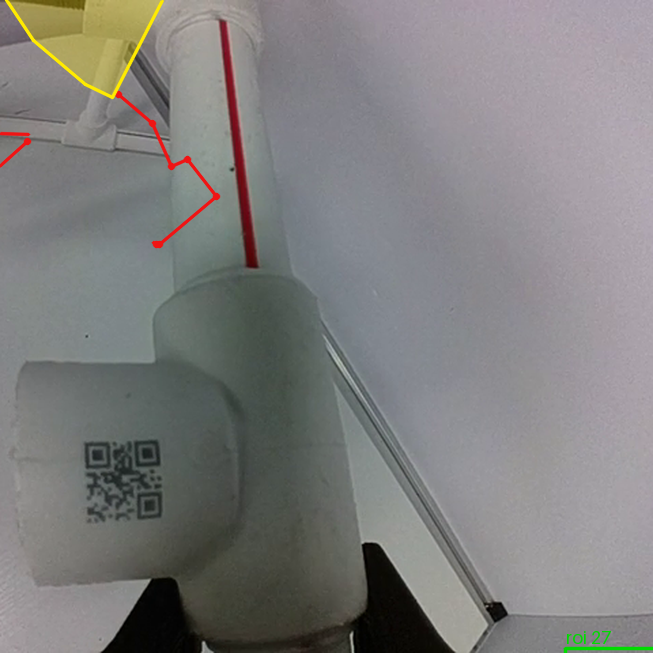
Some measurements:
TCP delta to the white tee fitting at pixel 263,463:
0.005 meters to the left, then 0.039 meters up, then 0.009 meters back
